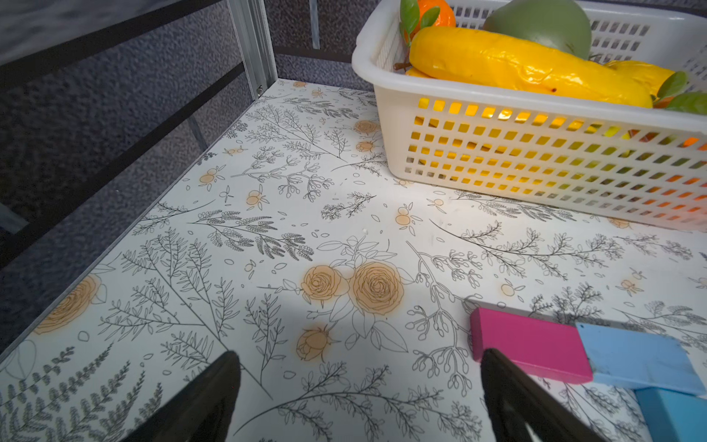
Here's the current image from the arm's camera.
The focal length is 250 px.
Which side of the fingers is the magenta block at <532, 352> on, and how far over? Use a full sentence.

The lateral shift required before the jaws line up with the magenta block at <532, 352> is 10.3 cm to the right.

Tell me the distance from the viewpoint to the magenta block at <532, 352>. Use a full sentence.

Looking through the camera, the magenta block at <532, 352> is about 14.6 cm away.

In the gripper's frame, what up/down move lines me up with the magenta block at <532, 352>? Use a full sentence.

The up/down move of the end effector in its own frame that lines it up with the magenta block at <532, 352> is 4.3 cm down.

